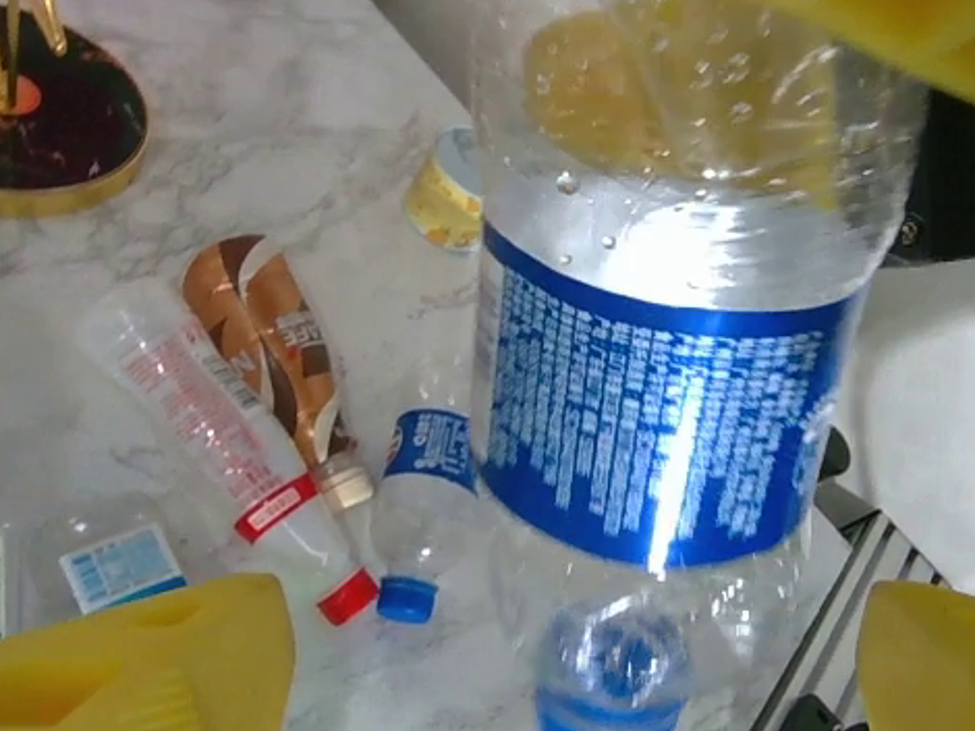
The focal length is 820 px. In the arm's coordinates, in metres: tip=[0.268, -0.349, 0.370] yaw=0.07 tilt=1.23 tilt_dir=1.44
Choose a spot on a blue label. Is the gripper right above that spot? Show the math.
Blue label: pixel (650, 432)
Where the gripper would land: below the image
Offset right in the image ≈ 0.008 m
Offset up in the image ≈ 0.026 m
Image right, in the arm's axes = (cos(yaw), sin(yaw)) = (cos(0.07), sin(0.07)) = (0.998, 0.070)
Image up, in the arm's axes = (-sin(yaw), cos(yaw)) = (-0.070, 0.998)
Move = offset right · image right + offset up · image up = 0.008 · (0.998, 0.070) + 0.026 · (-0.070, 0.998) = (0.006, 0.027) m
Target = tip + move = (0.268, -0.349) + (0.006, 0.027) = (0.274, -0.322) m
Distance to move = √(0.006² + 0.027²) = 0.028 m
Lined up (within 0.02 m)? 0.028 ≥ 0.02, so no
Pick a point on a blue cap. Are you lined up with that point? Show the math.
Blue cap: pixel (407, 599)
Where the gripper would land: below the image
Offset right in the image ≈ 0.084 m
Offset up in the image ≈ 0.131 m
Image right, in the arm's axes = (cos(yaw), sin(yaw)) = (cos(0.07), sin(0.07)) = (0.998, 0.070)
Image up, in the arm's axes = (-sin(yaw), cos(yaw)) = (-0.070, 0.998)
Move = offset right · image right + offset up · image up = 0.084 · (0.998, 0.070) + 0.131 · (-0.070, 0.998) = (0.075, 0.137) m
Target = tip + move = (0.268, -0.349) + (0.075, 0.137) = (0.343, -0.212) m
Distance to move = √(0.075² + 0.137²) = 0.156 m
Lined up (within 0.02 m)? 0.156 ≥ 0.02, so no
